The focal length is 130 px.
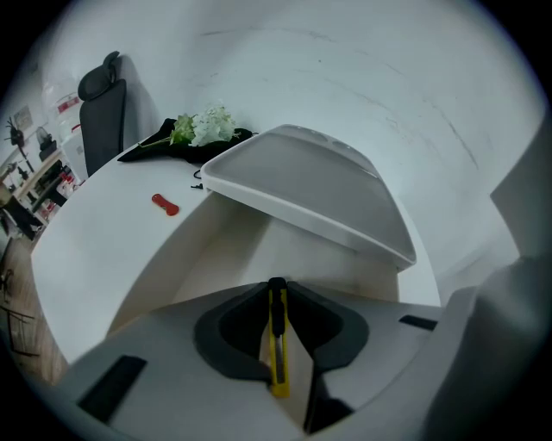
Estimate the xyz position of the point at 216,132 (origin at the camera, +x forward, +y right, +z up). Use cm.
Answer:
(21.7, -11.8, 17.5)

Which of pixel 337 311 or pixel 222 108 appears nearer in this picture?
pixel 337 311

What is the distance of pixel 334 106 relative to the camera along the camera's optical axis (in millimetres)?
250

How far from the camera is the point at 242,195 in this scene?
0.084 metres

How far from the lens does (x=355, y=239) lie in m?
0.076

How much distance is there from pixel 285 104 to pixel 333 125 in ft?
0.455

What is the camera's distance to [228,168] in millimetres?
99

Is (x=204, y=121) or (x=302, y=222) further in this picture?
(x=204, y=121)

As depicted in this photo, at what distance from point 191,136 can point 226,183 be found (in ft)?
0.778

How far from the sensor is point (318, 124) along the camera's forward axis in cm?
29.5

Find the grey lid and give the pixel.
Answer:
[310, 186]

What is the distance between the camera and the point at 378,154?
0.302 metres

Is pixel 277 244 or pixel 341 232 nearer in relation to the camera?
pixel 341 232

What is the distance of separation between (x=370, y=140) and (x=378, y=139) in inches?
0.93

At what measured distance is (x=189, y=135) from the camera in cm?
21.1

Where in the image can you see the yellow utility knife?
(279,344)

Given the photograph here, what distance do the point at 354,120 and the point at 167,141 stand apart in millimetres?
486

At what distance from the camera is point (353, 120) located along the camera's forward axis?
0.856 feet

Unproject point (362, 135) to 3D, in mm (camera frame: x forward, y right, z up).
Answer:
(282, 239, 232)

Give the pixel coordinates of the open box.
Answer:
(216, 251)
